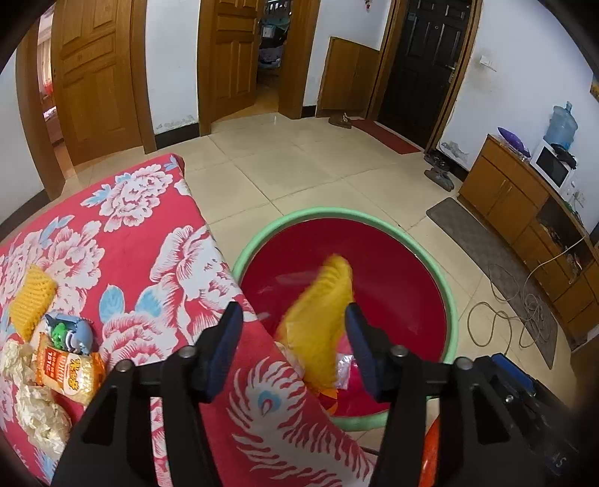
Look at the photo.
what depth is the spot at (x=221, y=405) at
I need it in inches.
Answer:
Roughly 4.8 in from the viewpoint.
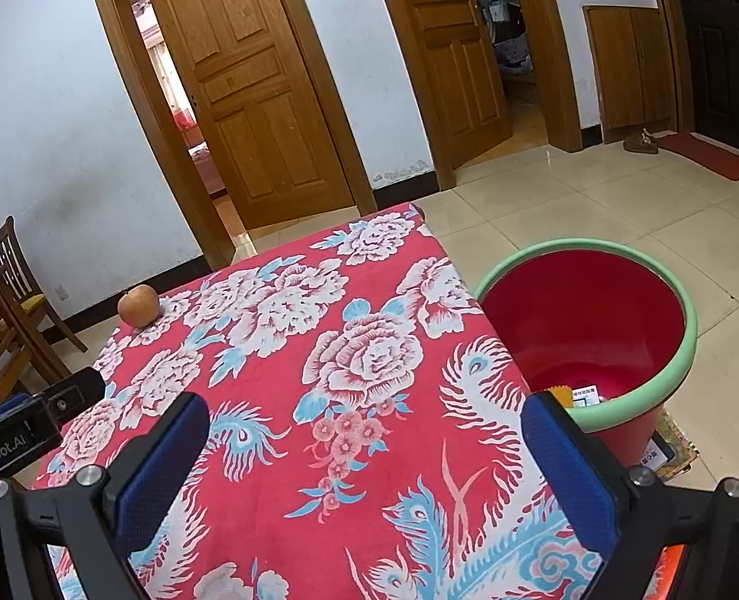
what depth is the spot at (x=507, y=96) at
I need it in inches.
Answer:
Roughly 125.9 in from the viewpoint.
